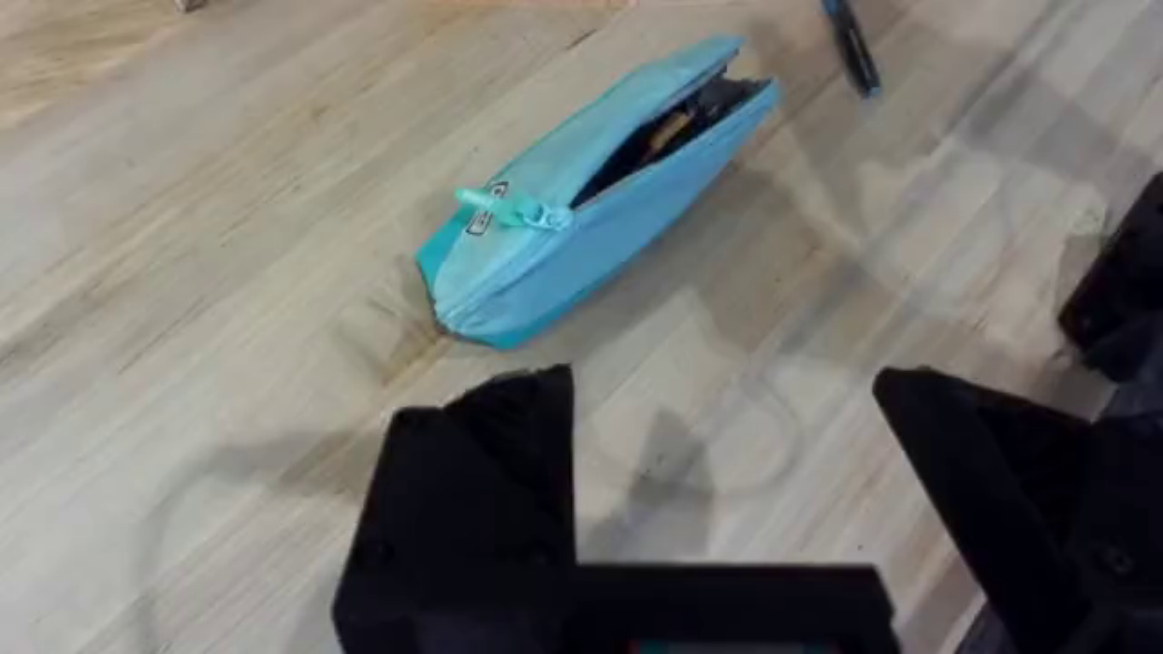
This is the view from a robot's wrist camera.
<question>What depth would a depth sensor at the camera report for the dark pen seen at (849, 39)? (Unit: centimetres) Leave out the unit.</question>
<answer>49.0</answer>
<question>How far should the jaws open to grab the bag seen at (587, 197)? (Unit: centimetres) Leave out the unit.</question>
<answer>7.8</answer>
